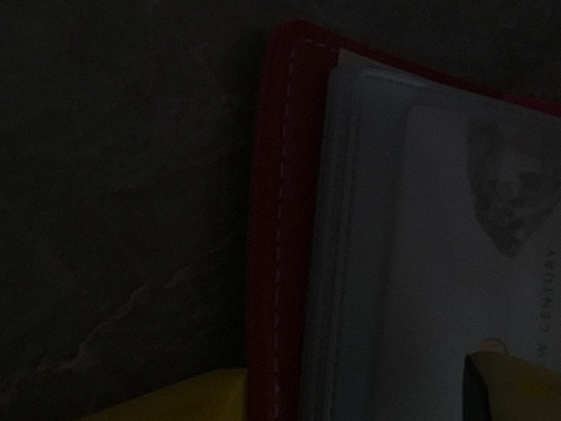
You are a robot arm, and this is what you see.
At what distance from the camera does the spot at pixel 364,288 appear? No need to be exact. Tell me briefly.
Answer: About 10 centimeters from the camera.
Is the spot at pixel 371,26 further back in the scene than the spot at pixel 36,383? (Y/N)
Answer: Y
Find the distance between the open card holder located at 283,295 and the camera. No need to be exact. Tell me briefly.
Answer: Its depth is about 10 centimeters.
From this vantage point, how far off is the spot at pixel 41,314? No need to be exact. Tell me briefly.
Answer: Looks like 9 centimeters.
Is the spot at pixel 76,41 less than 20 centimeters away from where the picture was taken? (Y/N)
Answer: Y
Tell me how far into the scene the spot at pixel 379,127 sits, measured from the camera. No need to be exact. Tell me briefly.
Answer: It's 10 centimeters away.
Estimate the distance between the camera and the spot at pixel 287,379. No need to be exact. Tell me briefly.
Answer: It's roughly 10 centimeters from the lens.
